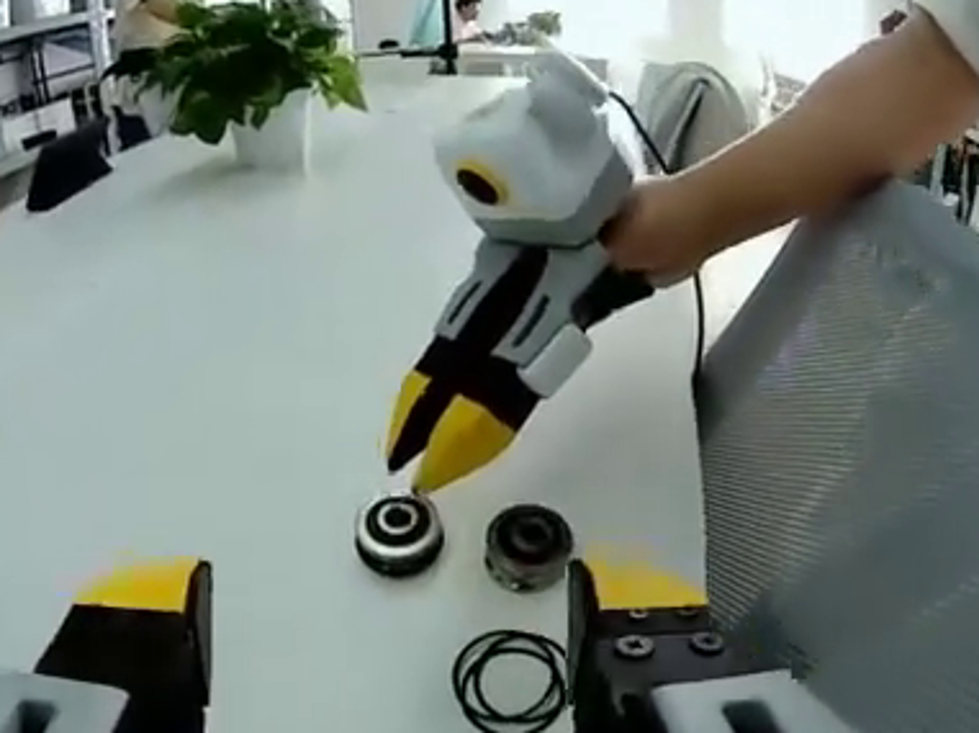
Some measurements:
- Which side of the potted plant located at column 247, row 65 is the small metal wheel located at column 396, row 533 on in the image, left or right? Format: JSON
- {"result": "right"}
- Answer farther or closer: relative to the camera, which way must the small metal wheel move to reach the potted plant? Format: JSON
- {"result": "farther"}
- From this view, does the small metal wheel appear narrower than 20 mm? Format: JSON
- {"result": false}
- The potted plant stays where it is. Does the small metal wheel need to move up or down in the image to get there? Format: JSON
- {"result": "up"}
